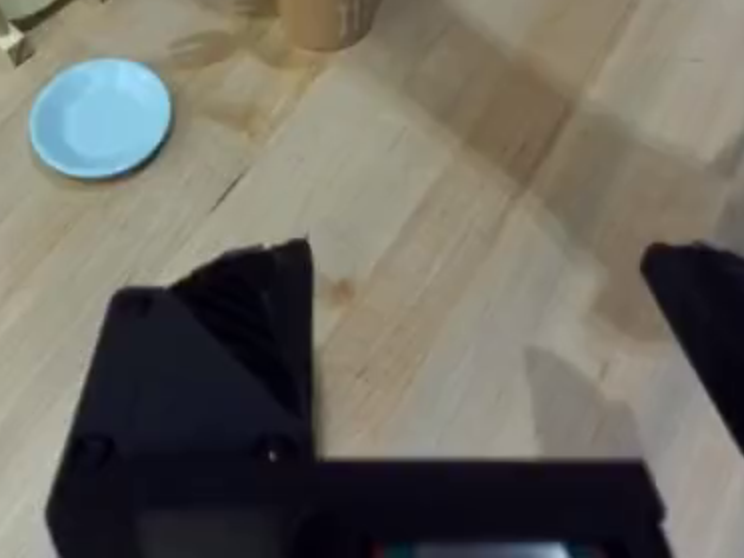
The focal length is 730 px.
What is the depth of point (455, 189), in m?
0.398
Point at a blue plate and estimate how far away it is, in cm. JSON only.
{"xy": [105, 109], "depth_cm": 42.2}
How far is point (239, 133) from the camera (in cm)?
41.7
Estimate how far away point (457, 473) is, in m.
0.093
